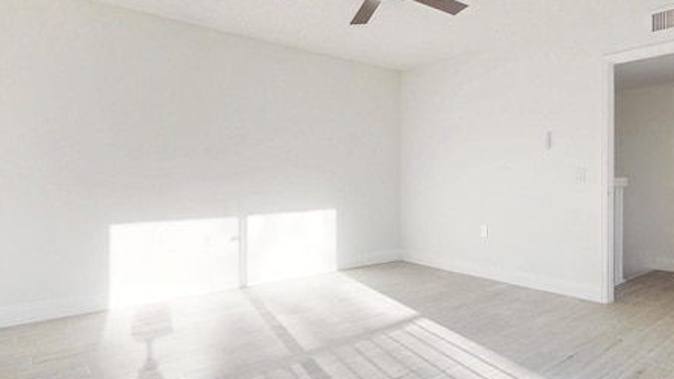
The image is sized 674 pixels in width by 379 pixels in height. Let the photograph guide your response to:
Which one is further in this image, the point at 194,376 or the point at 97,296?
the point at 97,296

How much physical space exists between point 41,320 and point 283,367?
7.00 feet

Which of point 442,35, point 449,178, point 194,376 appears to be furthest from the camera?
point 449,178

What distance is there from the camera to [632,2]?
3163 millimetres

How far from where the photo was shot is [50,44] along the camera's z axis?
11.9 ft

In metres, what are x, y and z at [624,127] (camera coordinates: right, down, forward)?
(3.61, -0.78, 5.07)

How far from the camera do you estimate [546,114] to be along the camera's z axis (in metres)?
3.96

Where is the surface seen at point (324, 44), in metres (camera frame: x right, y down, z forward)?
(-0.11, -1.52, 4.62)

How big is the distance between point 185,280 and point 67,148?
57.0 inches

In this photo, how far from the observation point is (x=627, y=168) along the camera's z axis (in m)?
5.10

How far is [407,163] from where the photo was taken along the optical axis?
222 inches

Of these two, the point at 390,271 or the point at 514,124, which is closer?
the point at 514,124

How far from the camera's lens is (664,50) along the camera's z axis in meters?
3.12

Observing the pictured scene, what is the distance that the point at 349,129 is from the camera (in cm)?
524

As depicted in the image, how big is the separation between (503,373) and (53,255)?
3.37 meters

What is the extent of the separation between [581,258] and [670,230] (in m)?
1.90

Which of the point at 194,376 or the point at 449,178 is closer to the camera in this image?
the point at 194,376

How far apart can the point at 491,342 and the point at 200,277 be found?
108 inches

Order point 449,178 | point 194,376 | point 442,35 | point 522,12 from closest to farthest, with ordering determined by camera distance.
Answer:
point 194,376 → point 522,12 → point 442,35 → point 449,178

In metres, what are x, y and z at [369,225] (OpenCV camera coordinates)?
(0.43, 0.44, 5.45)

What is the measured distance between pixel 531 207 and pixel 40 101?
4237 mm

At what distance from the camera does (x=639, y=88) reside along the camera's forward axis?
485 centimetres

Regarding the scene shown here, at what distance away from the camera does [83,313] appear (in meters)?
3.80
